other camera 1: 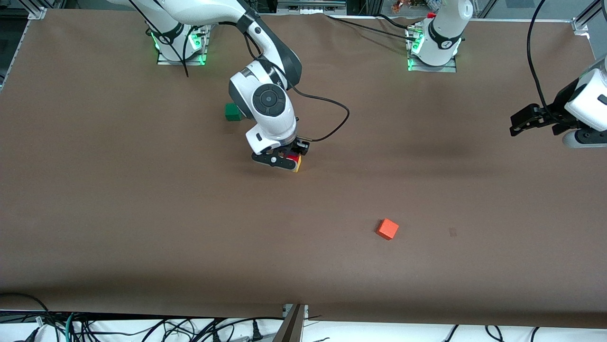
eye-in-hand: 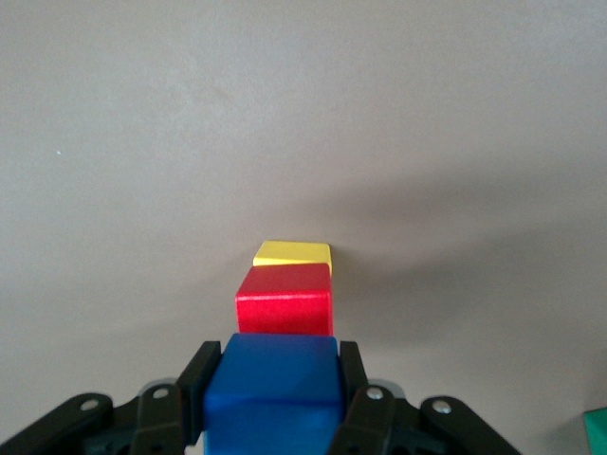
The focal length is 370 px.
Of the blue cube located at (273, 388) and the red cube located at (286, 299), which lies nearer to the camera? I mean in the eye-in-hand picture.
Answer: the blue cube
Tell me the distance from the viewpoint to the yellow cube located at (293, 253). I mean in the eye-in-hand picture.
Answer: 24.5 cm
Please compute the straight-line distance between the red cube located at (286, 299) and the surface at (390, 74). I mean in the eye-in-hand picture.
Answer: 17.1 cm
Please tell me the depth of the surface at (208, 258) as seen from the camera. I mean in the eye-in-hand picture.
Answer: 28.4 cm
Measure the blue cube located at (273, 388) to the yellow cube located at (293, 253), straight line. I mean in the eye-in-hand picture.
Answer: 12.2 cm
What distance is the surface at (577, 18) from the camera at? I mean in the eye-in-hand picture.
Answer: 23.8 cm
